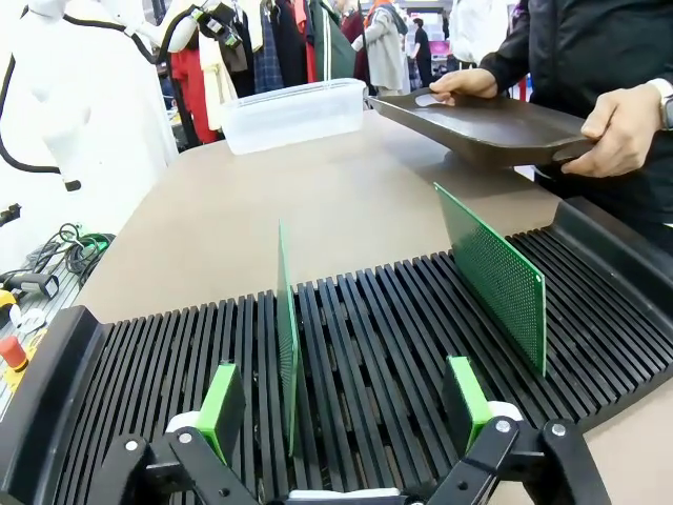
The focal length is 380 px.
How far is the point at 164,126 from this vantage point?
6.414 ft

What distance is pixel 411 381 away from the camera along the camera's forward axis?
20.2 cm

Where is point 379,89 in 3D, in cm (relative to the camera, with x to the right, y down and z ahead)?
(36.4, -148.5, 305.6)

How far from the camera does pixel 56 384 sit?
201 millimetres

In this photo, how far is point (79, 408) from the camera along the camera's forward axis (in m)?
0.203

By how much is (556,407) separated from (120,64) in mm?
2057

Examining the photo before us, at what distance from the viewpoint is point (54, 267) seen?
0.733 m

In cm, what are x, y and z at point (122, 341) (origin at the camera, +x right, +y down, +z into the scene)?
(-16.9, 6.3, 26.2)

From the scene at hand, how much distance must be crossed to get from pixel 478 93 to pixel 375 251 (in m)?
0.467

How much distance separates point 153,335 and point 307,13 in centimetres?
186.0

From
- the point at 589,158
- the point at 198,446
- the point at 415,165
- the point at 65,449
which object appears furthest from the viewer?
the point at 415,165

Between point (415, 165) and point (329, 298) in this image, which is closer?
point (329, 298)

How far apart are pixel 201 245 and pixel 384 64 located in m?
3.054

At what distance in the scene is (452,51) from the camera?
7.051ft

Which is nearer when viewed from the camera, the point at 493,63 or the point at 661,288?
the point at 661,288

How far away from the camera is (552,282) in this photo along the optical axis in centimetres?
25.1

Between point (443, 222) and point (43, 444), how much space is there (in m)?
0.386

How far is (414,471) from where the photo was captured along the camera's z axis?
0.505 feet

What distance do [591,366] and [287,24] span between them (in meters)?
1.943

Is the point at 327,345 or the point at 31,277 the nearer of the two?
the point at 327,345

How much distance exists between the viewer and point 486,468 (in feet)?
0.252

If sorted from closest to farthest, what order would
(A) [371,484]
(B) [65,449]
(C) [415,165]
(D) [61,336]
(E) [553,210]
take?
(A) [371,484]
(B) [65,449]
(D) [61,336]
(E) [553,210]
(C) [415,165]

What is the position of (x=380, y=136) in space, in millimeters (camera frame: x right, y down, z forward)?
(85, -247, 722)
